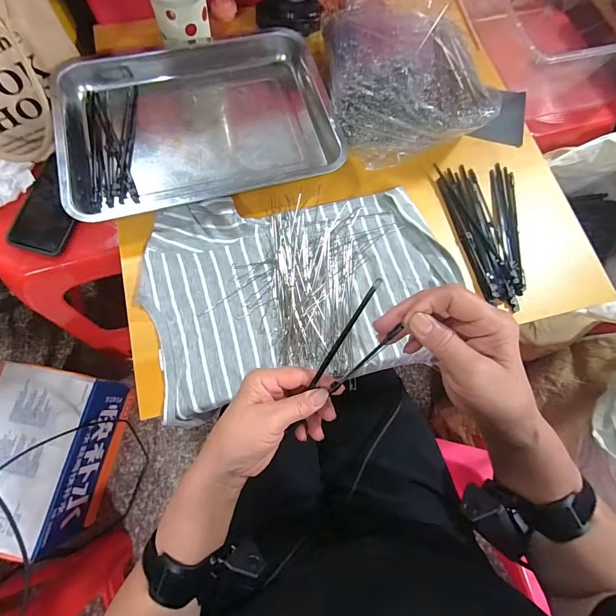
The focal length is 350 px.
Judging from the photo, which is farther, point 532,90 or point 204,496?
point 532,90

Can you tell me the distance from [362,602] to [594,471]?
1.499 feet

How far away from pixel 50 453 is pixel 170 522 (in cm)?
53.8

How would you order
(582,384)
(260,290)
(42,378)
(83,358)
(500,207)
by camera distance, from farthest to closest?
(83,358) > (42,378) > (582,384) > (500,207) > (260,290)

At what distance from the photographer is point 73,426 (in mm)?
673

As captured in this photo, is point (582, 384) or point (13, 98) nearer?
point (13, 98)

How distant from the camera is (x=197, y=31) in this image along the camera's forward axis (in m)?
0.483

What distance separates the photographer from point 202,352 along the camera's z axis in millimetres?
392

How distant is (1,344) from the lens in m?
0.895

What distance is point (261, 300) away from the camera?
1.358 ft

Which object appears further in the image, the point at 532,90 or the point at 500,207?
the point at 532,90

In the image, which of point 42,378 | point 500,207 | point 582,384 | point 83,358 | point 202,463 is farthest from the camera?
point 83,358

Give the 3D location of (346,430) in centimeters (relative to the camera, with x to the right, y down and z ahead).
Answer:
(5.4, 17.6, 50.4)

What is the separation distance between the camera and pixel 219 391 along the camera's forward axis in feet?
1.251

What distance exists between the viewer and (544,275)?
17.52 inches

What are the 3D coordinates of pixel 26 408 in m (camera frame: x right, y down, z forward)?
(-0.567, 0.202, 0.679)

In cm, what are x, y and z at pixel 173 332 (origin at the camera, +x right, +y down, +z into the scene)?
(-15.6, 2.8, 39.5)

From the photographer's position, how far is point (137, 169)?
0.449m

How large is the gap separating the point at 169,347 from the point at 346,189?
0.303m

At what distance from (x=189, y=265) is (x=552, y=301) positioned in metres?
0.448

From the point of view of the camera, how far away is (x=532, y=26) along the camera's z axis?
2.370ft

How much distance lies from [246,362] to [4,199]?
0.454 m

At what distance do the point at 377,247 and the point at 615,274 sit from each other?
60.8 cm
